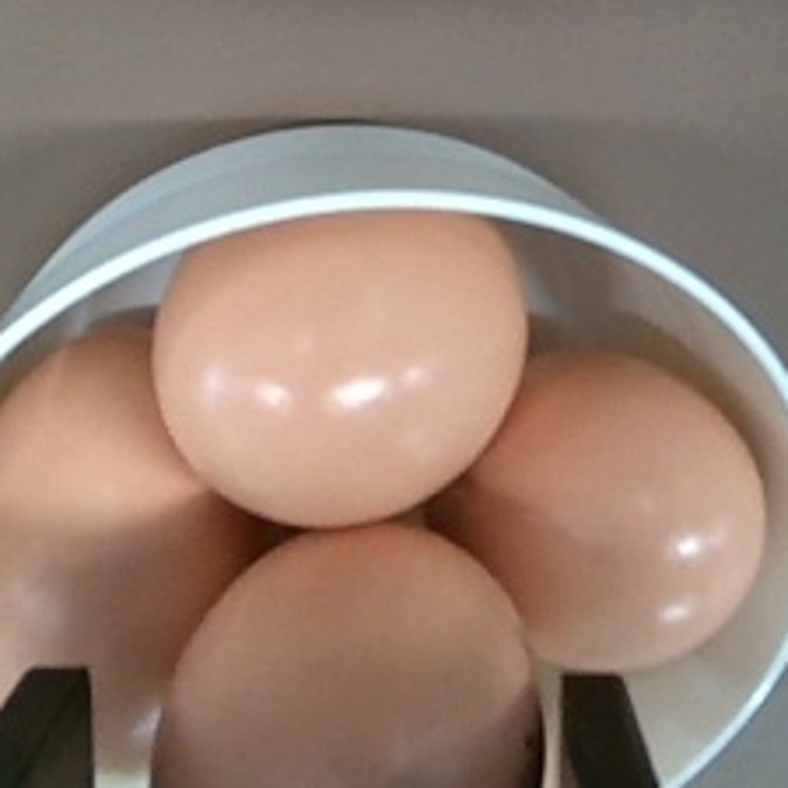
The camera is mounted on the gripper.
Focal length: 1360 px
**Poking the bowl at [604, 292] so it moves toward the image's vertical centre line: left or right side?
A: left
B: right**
B: right

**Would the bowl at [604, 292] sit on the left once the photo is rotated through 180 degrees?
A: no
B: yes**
B: yes

